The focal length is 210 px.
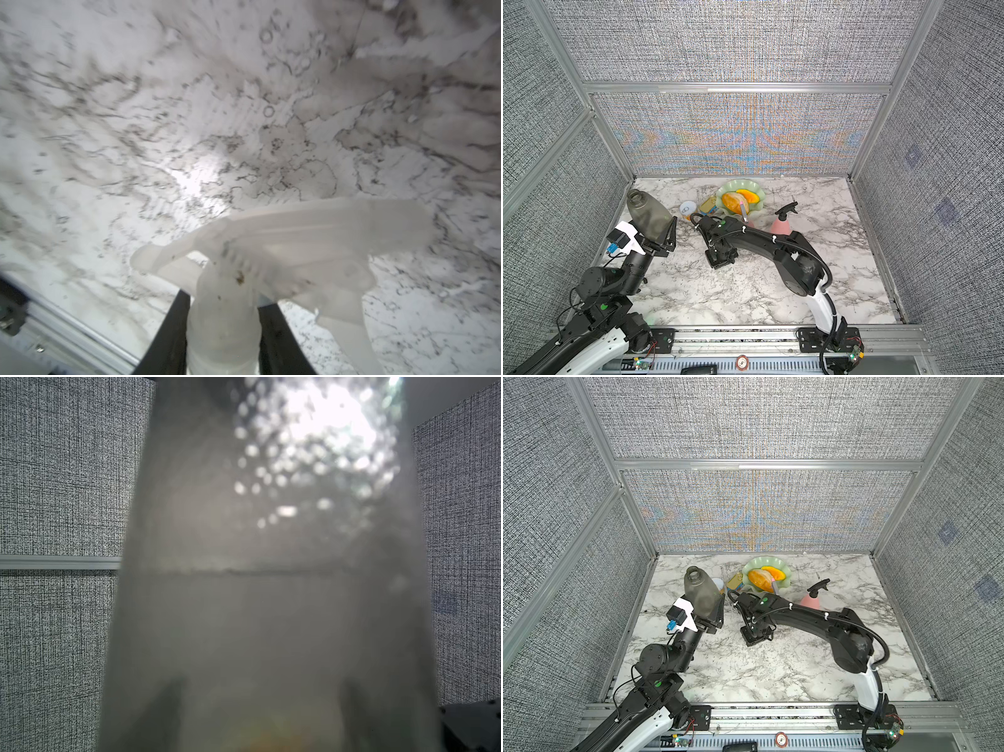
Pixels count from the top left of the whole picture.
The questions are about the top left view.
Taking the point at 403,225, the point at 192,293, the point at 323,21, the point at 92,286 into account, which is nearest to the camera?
the point at 323,21

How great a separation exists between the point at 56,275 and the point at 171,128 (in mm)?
181

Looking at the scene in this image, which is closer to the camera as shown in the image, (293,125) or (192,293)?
(293,125)

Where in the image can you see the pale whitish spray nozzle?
(290,246)

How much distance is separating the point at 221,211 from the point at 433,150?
4.23 inches

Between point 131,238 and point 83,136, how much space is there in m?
0.073

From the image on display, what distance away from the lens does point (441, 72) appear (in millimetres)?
95

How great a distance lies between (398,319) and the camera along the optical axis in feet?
0.482

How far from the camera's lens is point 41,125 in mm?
119

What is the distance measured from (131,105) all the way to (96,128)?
0.030 meters

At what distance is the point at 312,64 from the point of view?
0.316 feet

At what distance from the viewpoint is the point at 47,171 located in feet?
0.433

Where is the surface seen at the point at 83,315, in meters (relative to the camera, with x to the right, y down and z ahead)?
(-0.166, 0.119, 0.191)

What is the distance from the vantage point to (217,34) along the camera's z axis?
3.71 inches

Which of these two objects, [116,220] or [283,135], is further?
[116,220]

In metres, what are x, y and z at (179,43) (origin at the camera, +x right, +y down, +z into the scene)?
(-0.035, -0.065, 0.097)

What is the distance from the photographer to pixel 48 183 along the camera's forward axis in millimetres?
136

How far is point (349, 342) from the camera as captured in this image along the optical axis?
0.160 m
